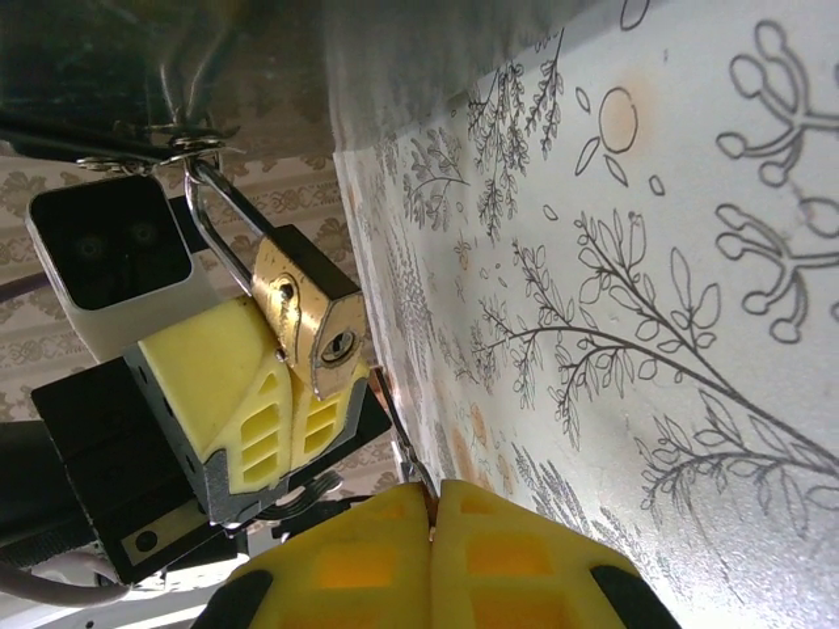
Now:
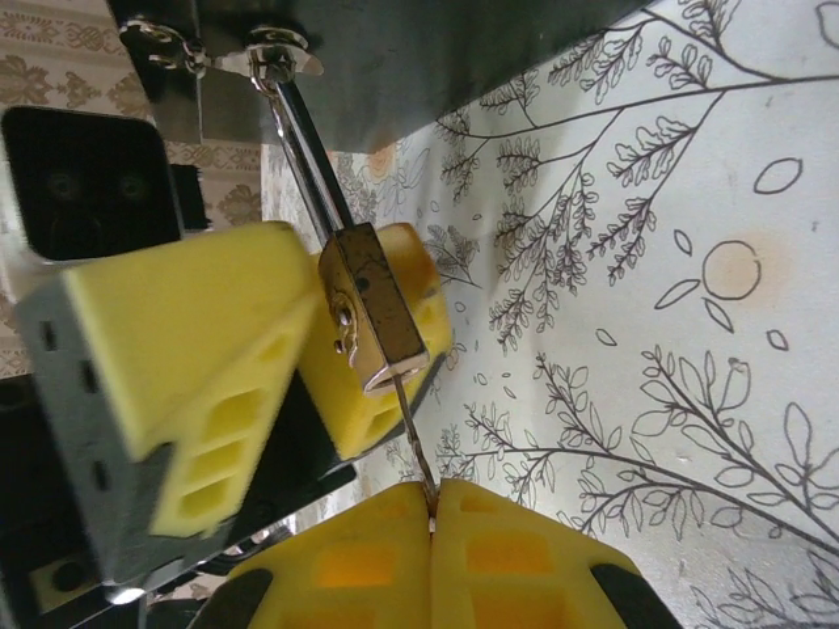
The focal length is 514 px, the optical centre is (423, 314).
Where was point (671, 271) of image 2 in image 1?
[580, 133]
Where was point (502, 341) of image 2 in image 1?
[490, 233]
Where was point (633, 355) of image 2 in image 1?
[569, 226]
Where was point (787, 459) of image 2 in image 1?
[677, 305]
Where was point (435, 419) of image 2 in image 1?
[465, 318]
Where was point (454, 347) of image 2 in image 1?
[463, 247]
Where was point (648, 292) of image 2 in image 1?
[569, 160]
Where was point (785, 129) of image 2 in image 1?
out of view
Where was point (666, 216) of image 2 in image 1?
[568, 75]
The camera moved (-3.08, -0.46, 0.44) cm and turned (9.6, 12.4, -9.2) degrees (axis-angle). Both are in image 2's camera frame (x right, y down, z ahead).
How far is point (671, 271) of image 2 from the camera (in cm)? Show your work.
In image 1: (580, 133)
Lens distortion: small
With the camera's turn undone = (580, 133) rotated by (-9.6, -12.4, 9.2) degrees = (479, 247)
Parallax in x = 479 - 671 = -192 px
Pixels from centre = 479 - 423 = 56 px
Depth = (focal length × move right - pixels from centre × move ahead) / parallax = (514 × (-3.08) - 56 × 0.44) / (-192) = (-1583.12 - 24.64) / (-192) = -1607.76 / (-192) = 8.4 cm
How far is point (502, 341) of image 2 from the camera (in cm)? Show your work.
In image 1: (490, 233)
Lens distortion: small
With the camera's turn undone = (490, 233) rotated by (-9.6, -12.4, 9.2) degrees = (383, 323)
Parallax in x = 383 - 502 = -119 px
Pixels from centre = 383 - 423 = -40 px
Depth = (focal length × move right - pixels from centre × move ahead) / parallax = (514 × (-3.08) - (-40) × 0.44) / (-119) = (-1583.12 - (-17.6)) / (-119) = -1565.52 / (-119) = 13.2 cm
